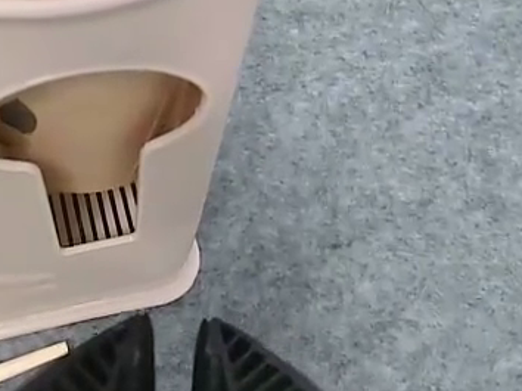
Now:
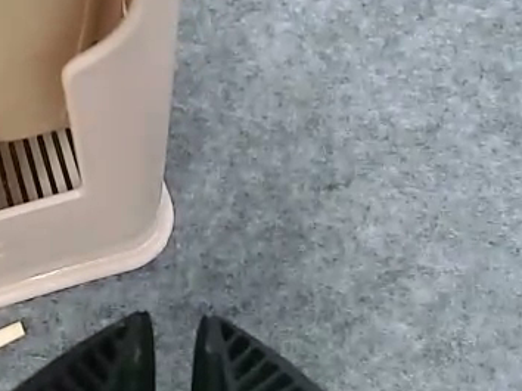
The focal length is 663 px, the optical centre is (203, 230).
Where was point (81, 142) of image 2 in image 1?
[143, 198]
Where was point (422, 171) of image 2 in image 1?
[413, 238]
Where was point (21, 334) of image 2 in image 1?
[64, 352]
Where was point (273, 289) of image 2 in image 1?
[281, 330]
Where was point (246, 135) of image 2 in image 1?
[265, 196]
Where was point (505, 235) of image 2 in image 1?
[482, 298]
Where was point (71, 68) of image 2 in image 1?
[148, 147]
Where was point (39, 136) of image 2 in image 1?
[109, 190]
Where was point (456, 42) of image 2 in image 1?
[449, 129]
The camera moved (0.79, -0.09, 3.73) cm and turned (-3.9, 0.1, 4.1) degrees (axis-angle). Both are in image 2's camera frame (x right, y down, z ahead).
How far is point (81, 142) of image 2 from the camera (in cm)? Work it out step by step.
Same point in image 1: (143, 198)
Lens distortion: small
With the camera's turn undone = (143, 198) rotated by (3.9, -0.1, -4.1) degrees = (138, 157)
Disparity in x = 138 - 81 = 57 px
Pixels from centre = 138 - 203 = -65 px
Depth = (focal length * move right - pixels from centre * move ahead) / disparity = (663 * 0.79 - (-65) * 3.73) / 57 = (523.77 - (-242.45)) / 57 = 766.22 / 57 = 13.4 cm
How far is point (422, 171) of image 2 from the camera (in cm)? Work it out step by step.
Same point in image 1: (413, 238)
Lens distortion: small
With the camera's turn undone = (413, 238) rotated by (3.9, -0.1, -4.1) degrees = (411, 178)
Disparity in x = 411 - 422 = -11 px
Pixels from centre = 411 - 203 = 208 px
Depth = (focal length * move right - pixels from centre * move ahead) / disparity = (663 * 0.79 - 208 * 3.73) / (-11) = (523.77 - 775.84) / (-11) = -252.07 / (-11) = 22.9 cm
